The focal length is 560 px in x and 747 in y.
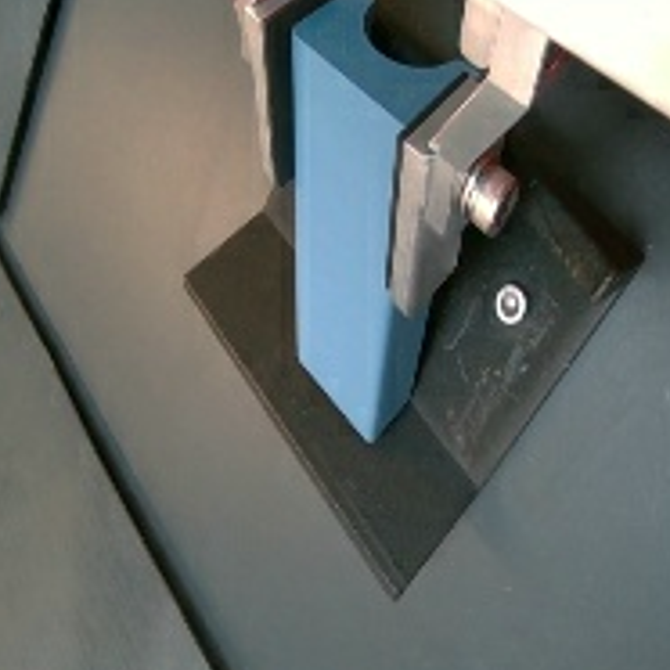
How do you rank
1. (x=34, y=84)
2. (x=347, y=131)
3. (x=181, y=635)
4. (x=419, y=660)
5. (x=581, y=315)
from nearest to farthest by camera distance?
(x=347, y=131) < (x=581, y=315) < (x=419, y=660) < (x=181, y=635) < (x=34, y=84)

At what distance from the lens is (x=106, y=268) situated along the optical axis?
303 millimetres

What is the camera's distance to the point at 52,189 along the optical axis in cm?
32.3

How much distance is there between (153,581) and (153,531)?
0.023m

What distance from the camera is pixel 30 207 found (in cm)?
33.6

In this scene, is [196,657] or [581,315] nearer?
[581,315]

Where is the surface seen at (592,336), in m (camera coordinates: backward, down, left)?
(-0.177, 0.000, -0.081)

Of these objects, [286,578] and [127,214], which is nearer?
[286,578]

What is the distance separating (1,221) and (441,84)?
0.335 m

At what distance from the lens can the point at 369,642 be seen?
0.761 ft

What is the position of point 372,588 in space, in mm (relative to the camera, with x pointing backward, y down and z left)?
(-229, 77, -15)

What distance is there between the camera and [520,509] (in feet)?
0.636

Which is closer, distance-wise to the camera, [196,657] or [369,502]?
[369,502]

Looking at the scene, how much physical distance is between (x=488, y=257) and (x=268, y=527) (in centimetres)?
13.7

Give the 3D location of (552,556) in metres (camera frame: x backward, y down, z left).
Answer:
(-0.190, 0.056, -0.073)

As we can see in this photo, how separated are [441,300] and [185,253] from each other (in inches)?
5.24

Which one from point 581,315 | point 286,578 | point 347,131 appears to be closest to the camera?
point 347,131

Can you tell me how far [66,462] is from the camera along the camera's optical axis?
303 millimetres

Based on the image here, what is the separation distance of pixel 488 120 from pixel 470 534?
0.132m

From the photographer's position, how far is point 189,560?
286 millimetres

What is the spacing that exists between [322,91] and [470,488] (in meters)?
0.116

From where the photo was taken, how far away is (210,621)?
0.281m

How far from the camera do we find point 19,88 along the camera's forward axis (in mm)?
318
